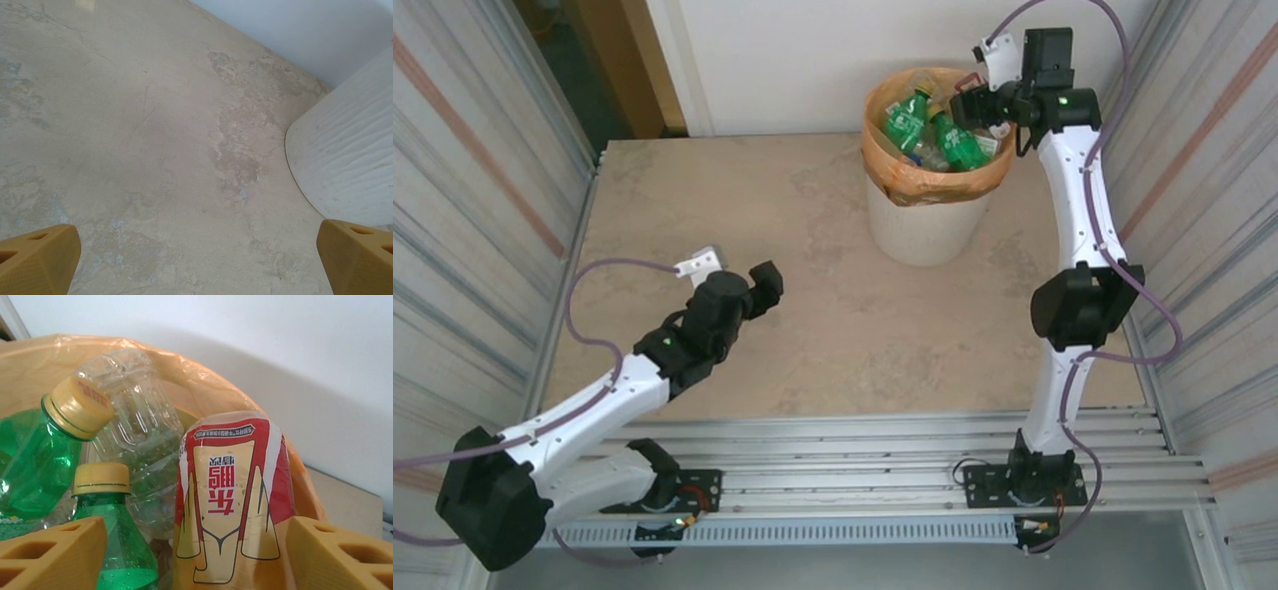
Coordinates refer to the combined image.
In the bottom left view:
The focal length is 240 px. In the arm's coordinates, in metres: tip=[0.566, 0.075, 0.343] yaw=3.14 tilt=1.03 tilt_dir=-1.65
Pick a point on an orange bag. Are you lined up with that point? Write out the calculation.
Orange bag: at (37, 346)
Where the gripper would land if lowered straight down: (191, 537)
Error right in the picture: about -0.106 m
Error up in the picture: about 0.118 m
Picture right, in the arm's axes = (cos(yaw), sin(yaw)) = (cos(3.14), sin(3.14)) = (-1.000, 0.002)
Picture up, in the arm's axes = (-sin(yaw), cos(yaw)) = (-0.002, -1.000)
Move = error right * picture right + error up * picture up = -0.106 * (-1.000, 0.002) + 0.118 * (-0.002, -1.000) = (0.106, -0.118) m
New position = tip + move = (0.566, 0.075) + (0.106, -0.118) = (0.672, -0.043) m
Length of the move = sqrt(0.106^2 + (-0.118)^2) = 0.159 m
Lined up (within 0.02 m)? 0.159 >= 0.02, so no
